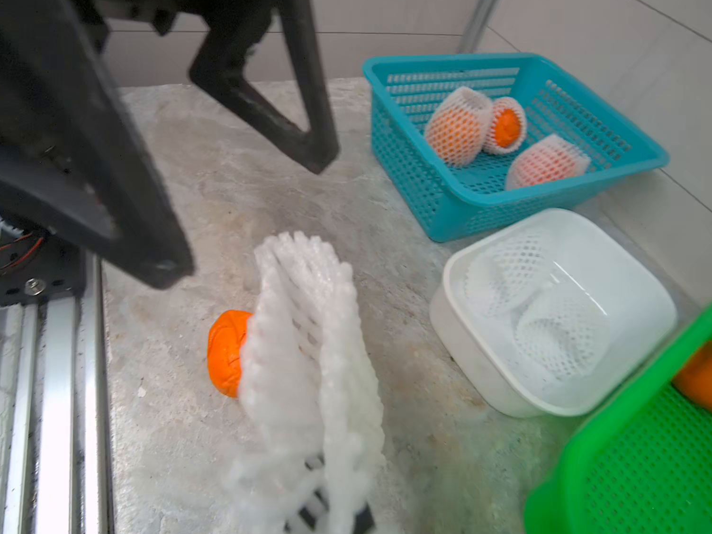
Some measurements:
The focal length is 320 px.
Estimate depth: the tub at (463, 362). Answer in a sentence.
The range from the camera to the tub at (463, 362) is 330 millimeters.
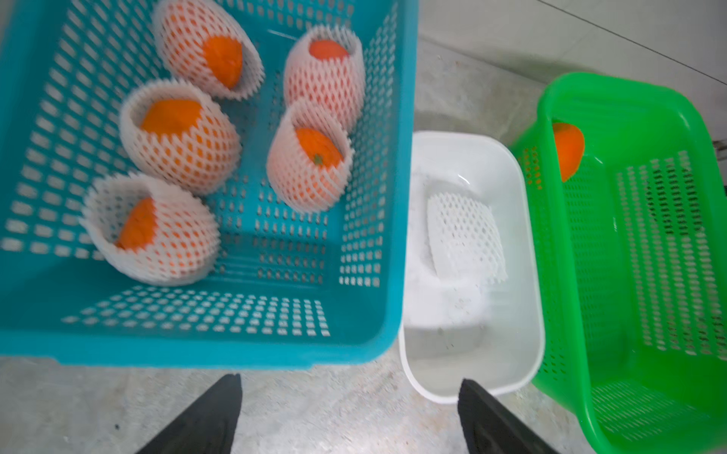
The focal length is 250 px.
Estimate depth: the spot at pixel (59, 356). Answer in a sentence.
The range from the camera to the spot at pixel (59, 356) is 133 millimeters.
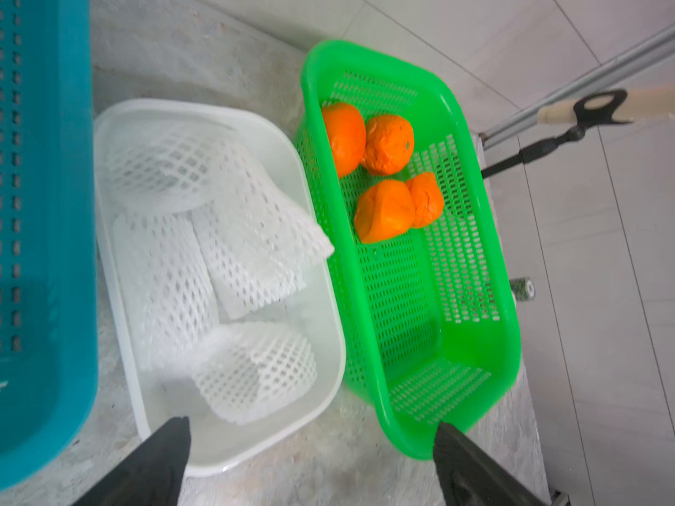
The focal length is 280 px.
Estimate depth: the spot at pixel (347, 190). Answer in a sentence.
The range from the camera to the spot at pixel (347, 190) is 374 millimeters.
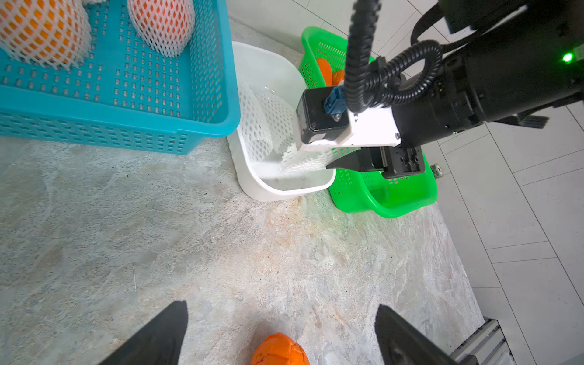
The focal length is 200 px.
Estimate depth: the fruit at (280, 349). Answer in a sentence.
The range from the camera to the fruit at (280, 349) is 211 millimeters.
